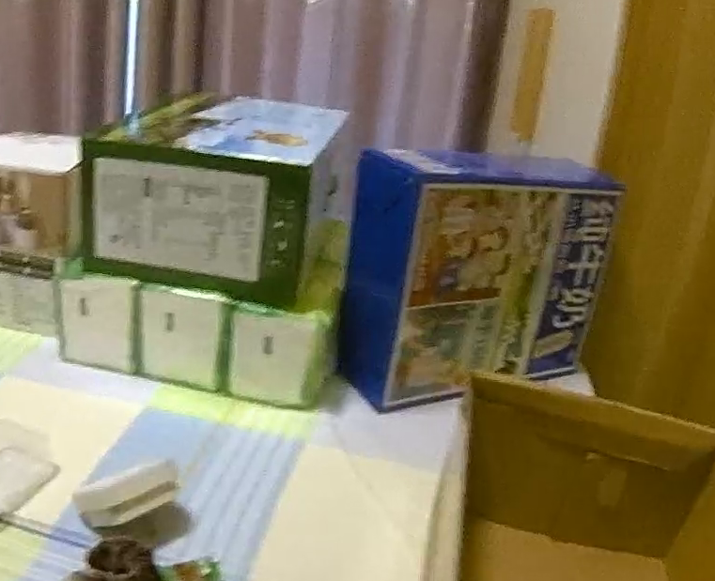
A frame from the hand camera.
The depth of the spot at pixel (221, 230) is 581 mm.
Judging by eye, the spot at pixel (224, 124) is 644 mm from the camera.
The camera sees the spot at pixel (698, 7) at a depth of 674 mm.
Depth comparison of the spot at pixel (452, 96) and the spot at pixel (583, 435): the farther is the spot at pixel (452, 96).
The spot at pixel (654, 326) is at a depth of 819 mm.
The real-world distance between the spot at pixel (512, 461) and the spot at pixel (583, 435) is approximately 58 mm.
The spot at pixel (512, 461) is at a depth of 508 mm.
The real-world distance between the spot at pixel (224, 124) and the spot at pixel (452, 96) is approximately 986 mm.
